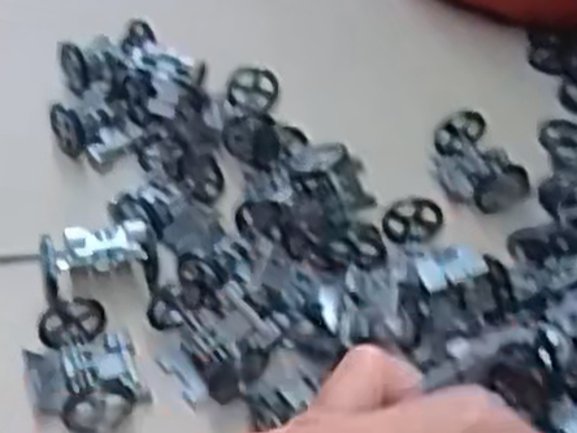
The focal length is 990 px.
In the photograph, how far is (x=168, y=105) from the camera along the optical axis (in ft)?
1.544

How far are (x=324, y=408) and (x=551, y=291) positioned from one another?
178 millimetres

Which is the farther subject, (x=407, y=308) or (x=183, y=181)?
(x=183, y=181)

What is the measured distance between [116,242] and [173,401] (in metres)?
0.069

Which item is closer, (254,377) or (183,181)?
(254,377)

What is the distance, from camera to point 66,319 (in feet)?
1.261

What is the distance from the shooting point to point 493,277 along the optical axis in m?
0.415

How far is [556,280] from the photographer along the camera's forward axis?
445 mm

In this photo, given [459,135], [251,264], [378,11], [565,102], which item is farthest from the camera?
[378,11]

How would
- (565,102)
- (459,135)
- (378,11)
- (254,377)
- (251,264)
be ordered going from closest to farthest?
(254,377)
(251,264)
(459,135)
(565,102)
(378,11)

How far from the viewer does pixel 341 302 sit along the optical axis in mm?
404

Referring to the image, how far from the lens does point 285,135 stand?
0.476m

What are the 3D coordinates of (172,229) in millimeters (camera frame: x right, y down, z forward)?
(-53, 6, 447)

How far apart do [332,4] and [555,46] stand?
0.137 m

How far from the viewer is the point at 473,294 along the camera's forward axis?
0.412 m

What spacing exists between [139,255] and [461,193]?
0.168 meters

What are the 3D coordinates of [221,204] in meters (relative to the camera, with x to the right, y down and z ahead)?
(-0.031, -0.005, 0.455)

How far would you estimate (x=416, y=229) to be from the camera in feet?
1.489

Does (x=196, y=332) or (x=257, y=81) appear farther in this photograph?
(x=257, y=81)

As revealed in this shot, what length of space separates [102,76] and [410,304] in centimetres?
22.0

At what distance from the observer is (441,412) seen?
286 mm

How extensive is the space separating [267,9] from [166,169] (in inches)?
8.34

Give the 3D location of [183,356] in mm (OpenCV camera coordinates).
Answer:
(-42, 57, 397)
